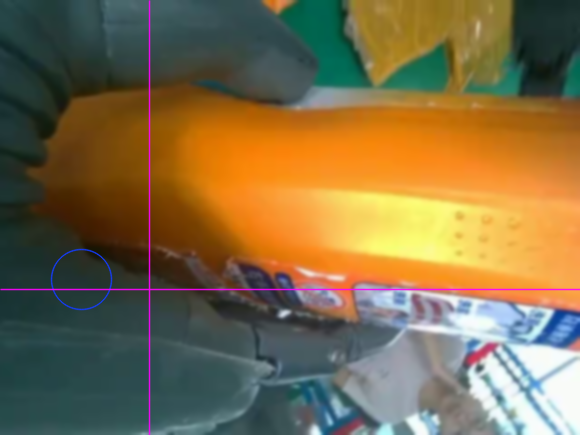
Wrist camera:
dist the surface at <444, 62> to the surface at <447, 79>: 3 centimetres
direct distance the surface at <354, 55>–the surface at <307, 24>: 8 centimetres
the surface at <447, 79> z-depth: 55 centimetres
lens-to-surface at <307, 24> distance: 41 centimetres
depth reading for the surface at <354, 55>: 46 centimetres
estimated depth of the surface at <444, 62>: 52 centimetres
